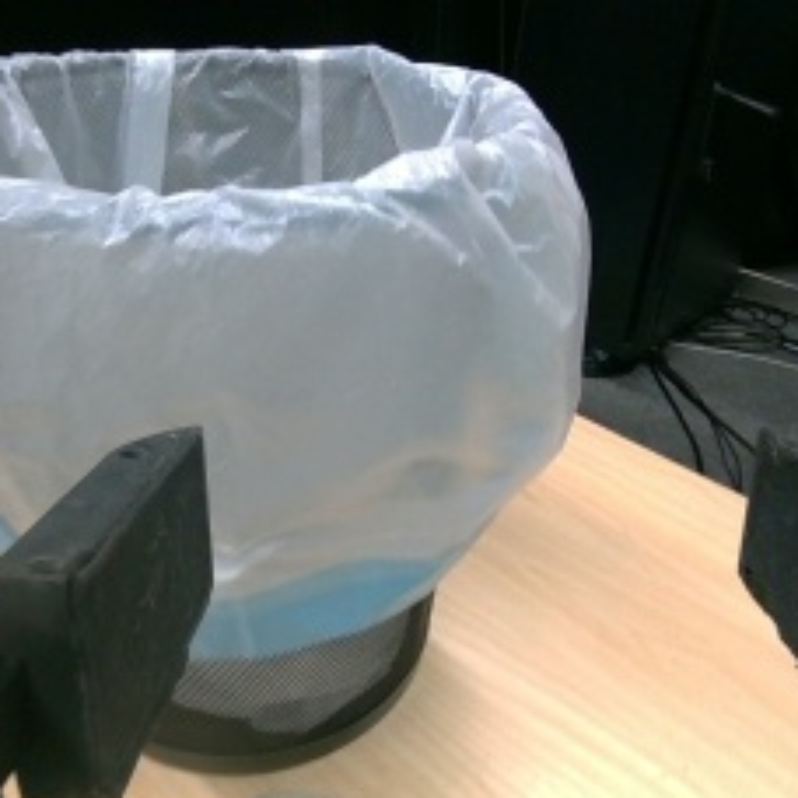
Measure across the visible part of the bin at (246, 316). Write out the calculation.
Actual size ≈ 33.6 cm
Opposite edges: (201, 49), (213, 763)
Apparent size = sqrt((213 - 201)^2 + (763 - 49)^2) = 714 px
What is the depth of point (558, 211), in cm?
22.6
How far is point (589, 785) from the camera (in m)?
0.354
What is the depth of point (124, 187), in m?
0.365
